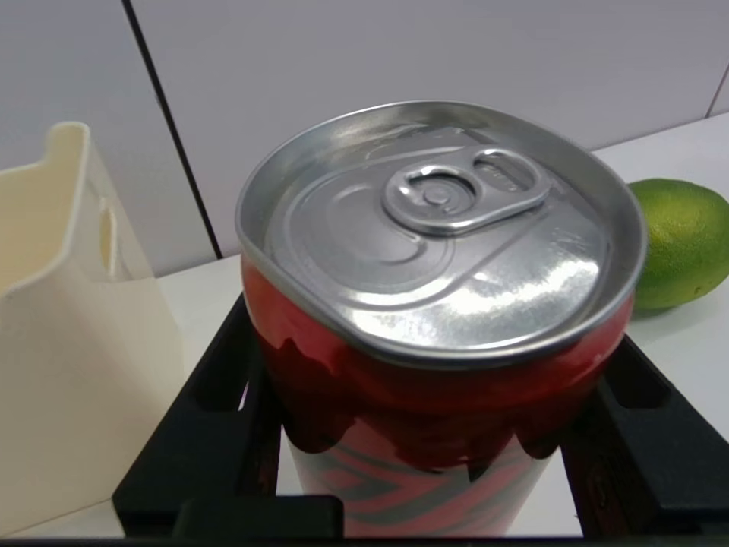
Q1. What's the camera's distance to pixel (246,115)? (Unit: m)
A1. Maybe 0.269 m.

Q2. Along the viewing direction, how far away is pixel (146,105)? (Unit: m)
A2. I'd estimate 0.246 m.

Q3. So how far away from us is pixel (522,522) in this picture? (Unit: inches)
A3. 7.5 in, roughly.

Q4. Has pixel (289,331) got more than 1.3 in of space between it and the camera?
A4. Yes

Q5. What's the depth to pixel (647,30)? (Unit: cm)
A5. Roughly 32.9 cm from the viewpoint.

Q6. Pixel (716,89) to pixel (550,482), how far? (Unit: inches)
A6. About 14.4 in apart.

